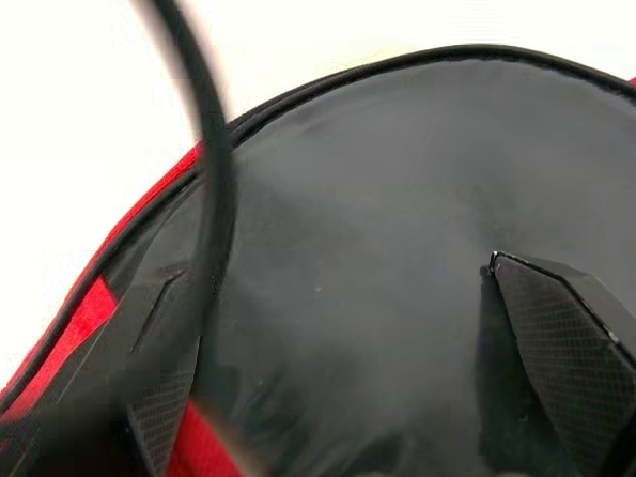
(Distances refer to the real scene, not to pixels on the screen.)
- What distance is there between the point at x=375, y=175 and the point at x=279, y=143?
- The estimated distance from the point at x=279, y=143 to the point at x=375, y=175 is 2.8 cm.
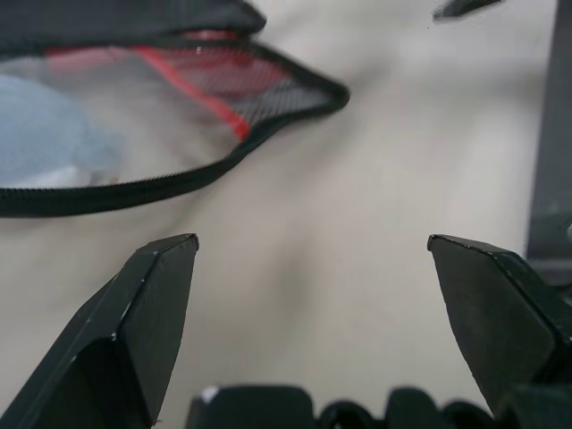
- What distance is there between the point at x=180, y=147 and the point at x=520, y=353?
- The estimated distance from the point at x=520, y=353 to the point at x=180, y=147 is 20.7 cm.
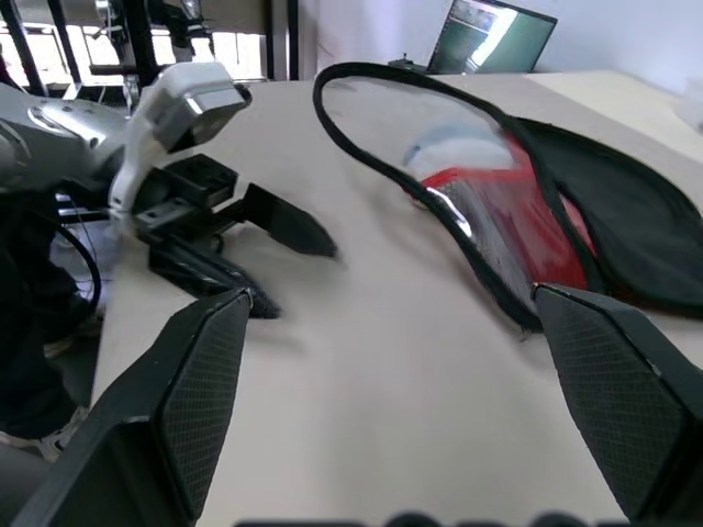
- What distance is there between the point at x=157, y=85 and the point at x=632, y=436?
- The estimated distance from the point at x=632, y=436 to the point at x=157, y=85 is 22.4 cm.
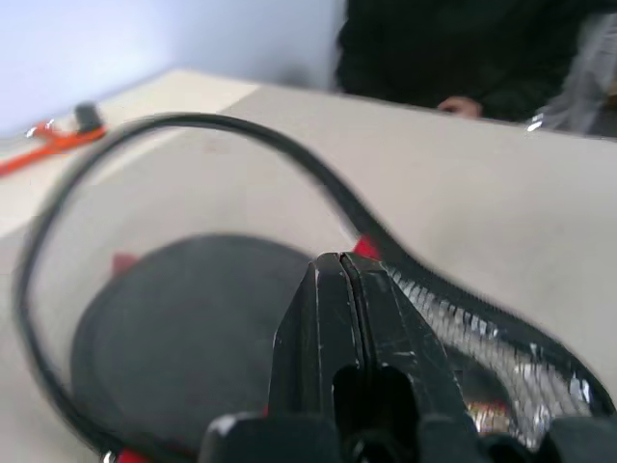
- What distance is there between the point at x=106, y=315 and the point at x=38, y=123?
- The estimated distance from the point at x=38, y=123 to the point at x=106, y=315 is 43.2 cm.
